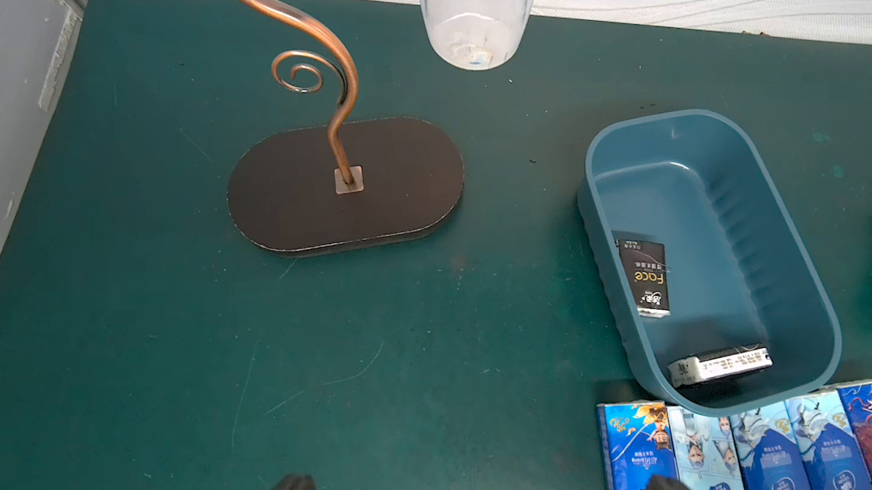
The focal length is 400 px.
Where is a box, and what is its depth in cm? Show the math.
Position in the image: (826, 441)
Endpoints: (801, 454), (855, 437)
Size in the image = √((855 − 801)² + (454 − 437)²) = 57 px
Real size ≈ 4.8 cm
Distance = focal length × real size ÷ size in the image = 400 × 4.8 ÷ 57 = 33.7 cm
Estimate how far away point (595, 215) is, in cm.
33.9
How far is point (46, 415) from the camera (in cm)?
31.9
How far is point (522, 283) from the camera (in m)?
0.373
